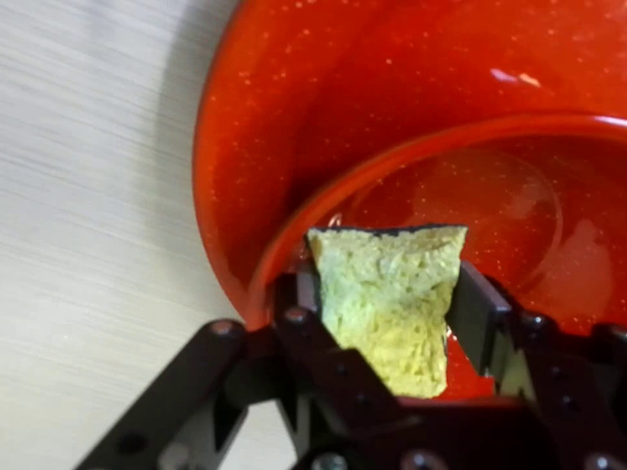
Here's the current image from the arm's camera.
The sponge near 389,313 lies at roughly 15.8 centimetres from the camera.
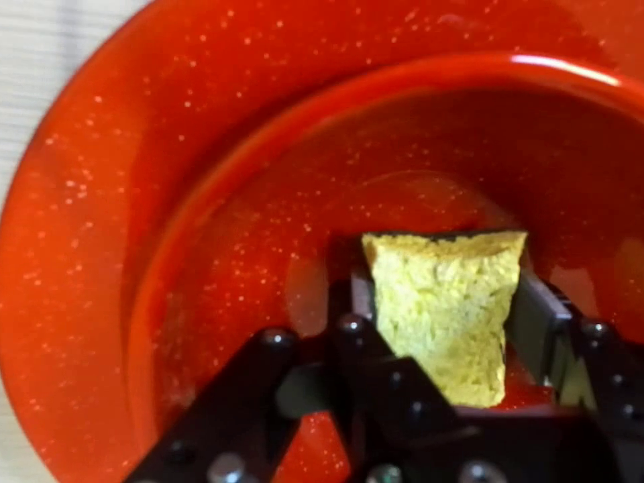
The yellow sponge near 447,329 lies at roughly 15.3 centimetres from the camera.
